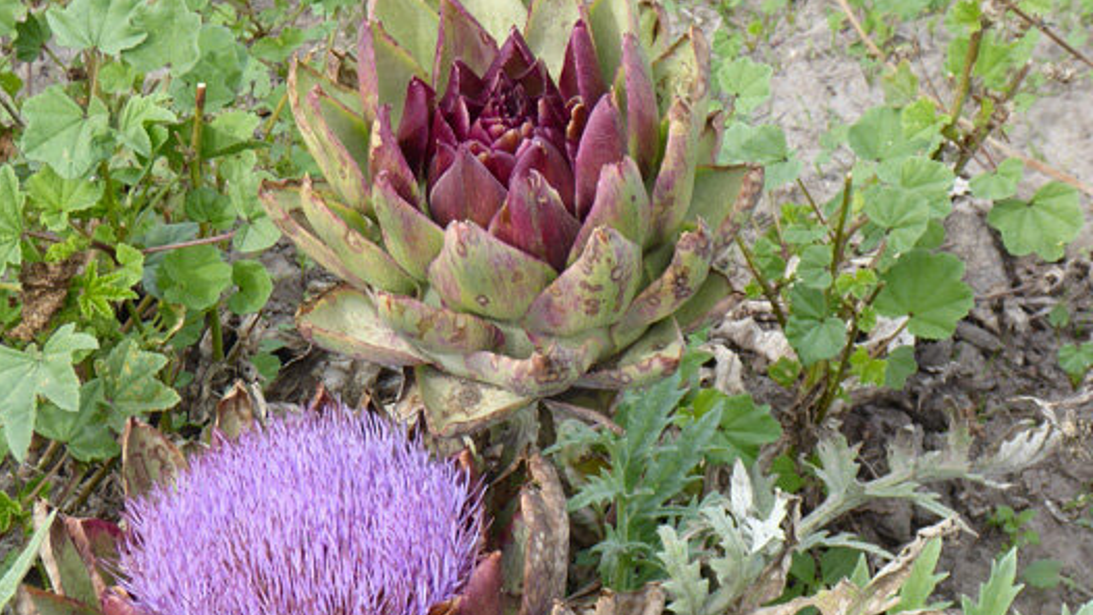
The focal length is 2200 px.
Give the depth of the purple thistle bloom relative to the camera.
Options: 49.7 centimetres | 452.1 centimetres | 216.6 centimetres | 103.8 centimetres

49.7 centimetres

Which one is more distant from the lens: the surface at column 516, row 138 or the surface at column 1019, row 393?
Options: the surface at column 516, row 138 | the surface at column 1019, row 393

the surface at column 1019, row 393

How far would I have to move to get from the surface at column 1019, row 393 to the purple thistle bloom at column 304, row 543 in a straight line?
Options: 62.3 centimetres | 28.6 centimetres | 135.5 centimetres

28.6 centimetres

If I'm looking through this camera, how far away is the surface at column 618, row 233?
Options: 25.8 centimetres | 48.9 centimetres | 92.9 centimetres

48.9 centimetres

